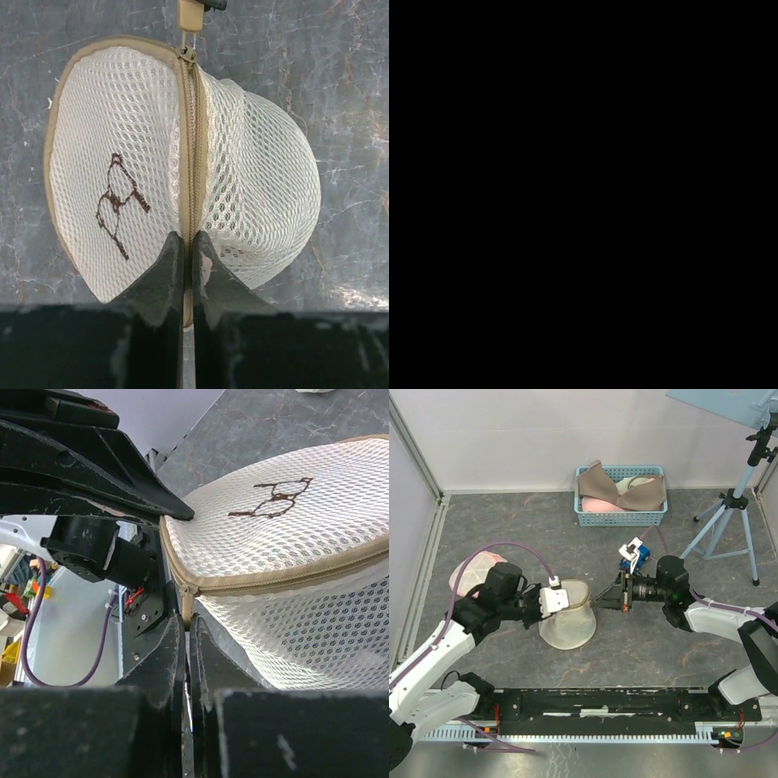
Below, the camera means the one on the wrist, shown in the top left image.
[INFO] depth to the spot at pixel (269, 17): 11.1 inches.
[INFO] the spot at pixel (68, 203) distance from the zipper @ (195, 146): 4.3 inches.
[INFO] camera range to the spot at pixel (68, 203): 8.3 inches.
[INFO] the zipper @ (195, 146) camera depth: 5.3 inches.
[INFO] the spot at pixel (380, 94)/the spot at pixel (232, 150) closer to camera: The spot at pixel (232, 150).
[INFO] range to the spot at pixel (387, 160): 10.2 inches.
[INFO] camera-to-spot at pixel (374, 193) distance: 10.3 inches.
